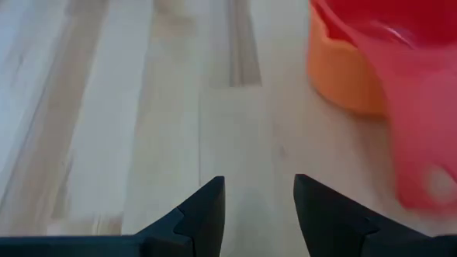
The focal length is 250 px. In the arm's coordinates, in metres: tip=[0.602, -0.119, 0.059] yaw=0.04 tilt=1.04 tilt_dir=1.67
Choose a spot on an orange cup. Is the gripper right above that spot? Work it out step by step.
Orange cup: pixel (344, 74)
Where the gripper would land: (261, 214)
Error right in the image ~ 0.053 m
Error up in the image ~ 0.064 m
Image right, in the arm's axes = (cos(yaw), sin(yaw)) = (cos(0.04), sin(0.04)) = (0.999, 0.040)
Image up, in the arm's axes = (-sin(yaw), cos(yaw)) = (-0.040, 0.999)
Move = error right * image right + error up * image up = 0.053 * (0.999, 0.040) + 0.064 * (-0.040, 0.999) = (0.050, 0.066) m
Target = tip + move = (0.602, -0.119) + (0.050, 0.066) = (0.652, -0.053) m
Length of the move = sqrt(0.050**2 + 0.066**2) = 0.083 m
Lined up (within 0.02 m)? 0.083 >= 0.02, so no
